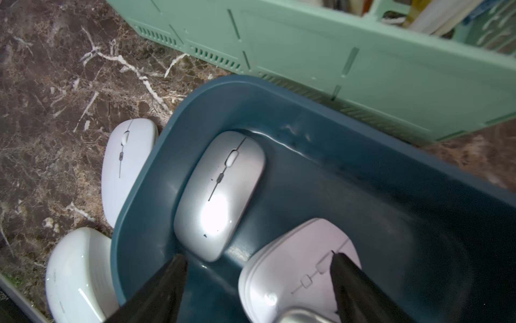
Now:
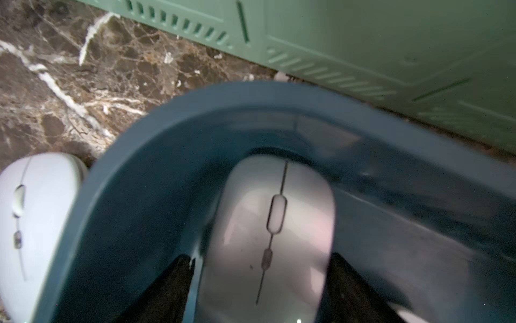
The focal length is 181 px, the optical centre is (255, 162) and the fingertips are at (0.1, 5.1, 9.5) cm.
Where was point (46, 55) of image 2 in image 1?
[149, 72]
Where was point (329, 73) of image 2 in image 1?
[289, 86]
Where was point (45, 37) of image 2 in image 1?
[150, 63]
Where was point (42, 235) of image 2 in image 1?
[132, 155]
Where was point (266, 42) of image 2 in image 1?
[258, 69]
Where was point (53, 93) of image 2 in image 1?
[148, 91]
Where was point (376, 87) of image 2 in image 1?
[312, 93]
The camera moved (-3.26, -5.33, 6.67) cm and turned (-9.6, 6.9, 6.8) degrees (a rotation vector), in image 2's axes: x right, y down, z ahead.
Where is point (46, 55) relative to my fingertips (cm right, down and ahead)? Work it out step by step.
Same point in image 1: (149, 72)
Lens distortion: small
Without the rotation = (149, 72) rotated by (9.6, -6.9, -6.8) degrees = (89, 37)
Disparity in x = 89 - 46 = 43 px
Pixels from centre = 89 - 255 = -166 px
Depth = (focal length × move right - pixels from centre × move ahead) / disparity = (181 × (-3.26) - (-166) × 6.67) / 43 = (-590.06 - (-1107.22)) / 43 = 517.16 / 43 = 12.0 cm
Right of the camera ≈ -13.9 cm
Down from the camera ≈ -6.5 cm
From the fingertips = (right, down, depth) - fingertips = (-13.9, -6.5, 12.0) - (0.1, 5.1, 9.5) = (-14.0, -11.6, 2.5) cm
Between the fingers? no
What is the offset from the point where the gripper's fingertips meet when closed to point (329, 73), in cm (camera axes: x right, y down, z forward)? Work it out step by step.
Same point in image 1: (289, 86)
Lens distortion: small
Without the rotation = (289, 86) rotated by (9.6, -6.9, -6.8) degrees = (257, 46)
Disparity in x = 257 - 329 = -72 px
Pixels from centre = 257 - 255 = 2 px
Depth = (focal length × move right - pixels from centre × move ahead) / disparity = (181 × (-3.26) - 2 × 6.67) / (-72) = (-590.06 - 13.34) / (-72) = -603.4 / (-72) = 8.4 cm
Right of the camera ≈ 3.4 cm
Down from the camera ≈ -3.8 cm
From the fingertips = (right, down, depth) - fingertips = (3.4, -3.8, 8.4) - (0.1, 5.1, 9.5) = (3.3, -8.9, -1.1) cm
Between the fingers? no
